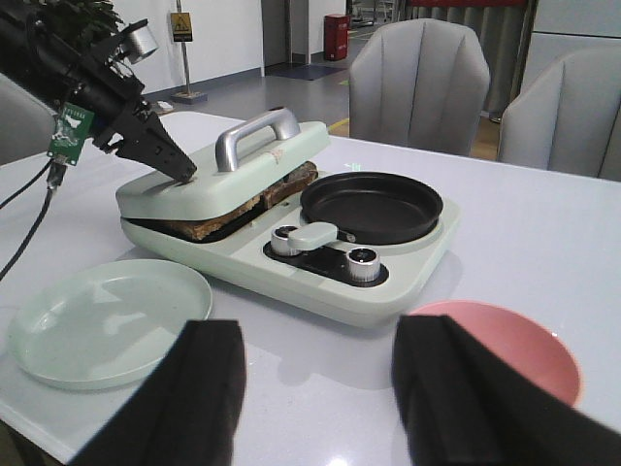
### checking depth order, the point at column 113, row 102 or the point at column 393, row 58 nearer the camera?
point at column 113, row 102

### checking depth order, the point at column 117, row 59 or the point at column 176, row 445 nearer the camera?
point at column 176, row 445

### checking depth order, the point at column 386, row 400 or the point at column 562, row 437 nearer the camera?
point at column 562, row 437

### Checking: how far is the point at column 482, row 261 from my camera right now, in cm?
58.1

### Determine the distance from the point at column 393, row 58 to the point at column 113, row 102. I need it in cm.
147.1

